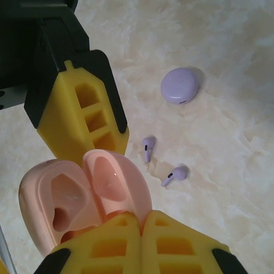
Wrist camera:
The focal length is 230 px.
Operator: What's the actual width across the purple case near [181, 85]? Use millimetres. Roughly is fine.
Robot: 48
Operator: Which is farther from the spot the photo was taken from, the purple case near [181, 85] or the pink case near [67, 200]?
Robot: purple case
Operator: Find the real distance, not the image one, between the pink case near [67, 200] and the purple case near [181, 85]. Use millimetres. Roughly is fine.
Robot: 233
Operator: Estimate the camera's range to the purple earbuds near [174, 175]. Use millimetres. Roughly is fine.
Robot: 265
